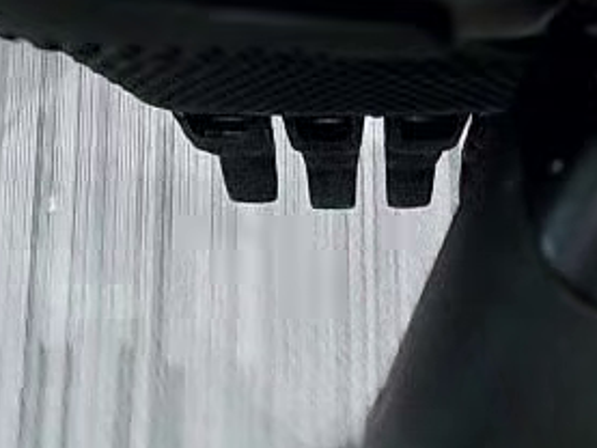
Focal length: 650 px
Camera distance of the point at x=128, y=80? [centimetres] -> 8.0 cm
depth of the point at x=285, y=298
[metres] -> 0.635 m
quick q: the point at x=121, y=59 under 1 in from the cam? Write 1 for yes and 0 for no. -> 0
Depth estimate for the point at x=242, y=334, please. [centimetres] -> 63.0 cm
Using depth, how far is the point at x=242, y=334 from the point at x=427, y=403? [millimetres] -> 570 mm
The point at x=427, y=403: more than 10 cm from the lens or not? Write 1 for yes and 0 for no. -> 0
